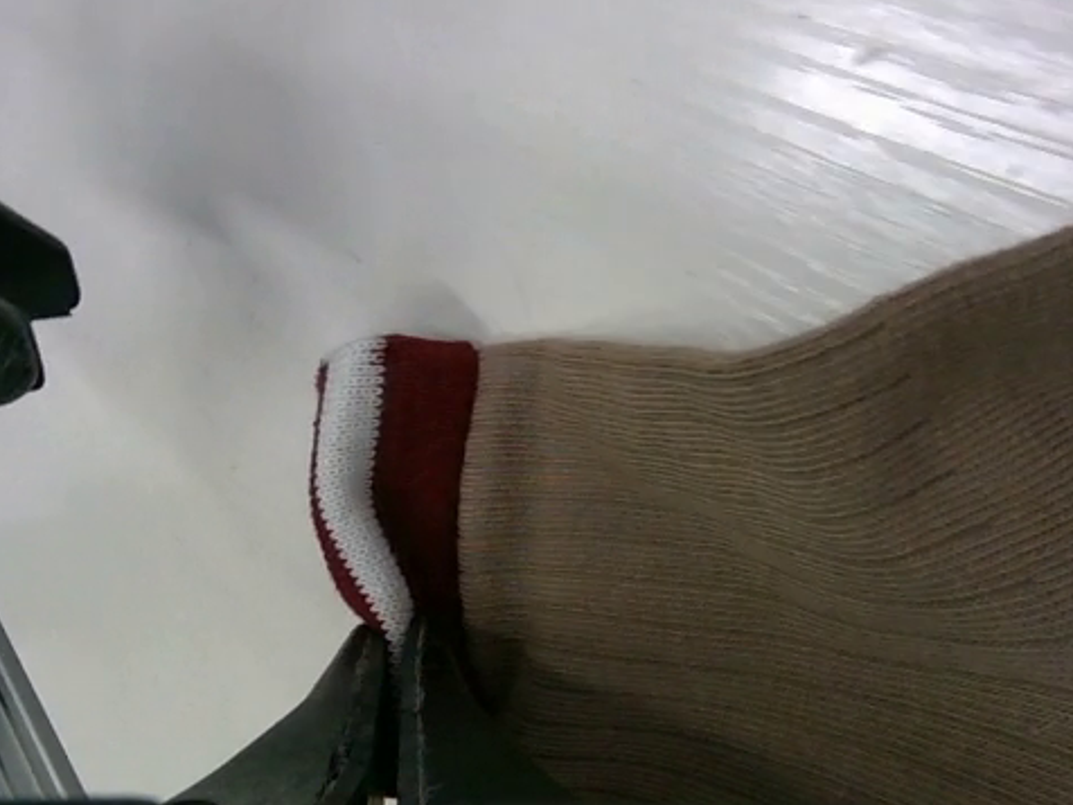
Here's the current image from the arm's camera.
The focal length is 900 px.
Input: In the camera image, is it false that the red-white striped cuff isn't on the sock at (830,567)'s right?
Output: no
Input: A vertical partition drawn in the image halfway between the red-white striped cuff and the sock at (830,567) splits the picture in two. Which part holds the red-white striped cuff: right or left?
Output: left
